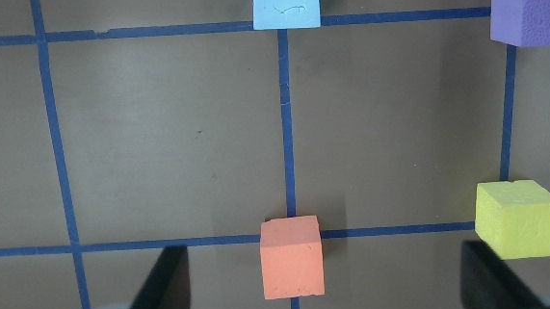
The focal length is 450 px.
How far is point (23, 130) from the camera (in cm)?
47.5
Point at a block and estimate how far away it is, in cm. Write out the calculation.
Position in the image: (516, 214)
Opposite edges: (518, 181), (518, 257)
Size in the image = 257 - 181 = 76 px
Physical size ~ 8.0 cm
Depth = focal length * physical size / size in the image = 450 * 8.0 / 76 = 47.4 cm
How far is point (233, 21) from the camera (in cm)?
45.4
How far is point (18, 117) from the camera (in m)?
0.472
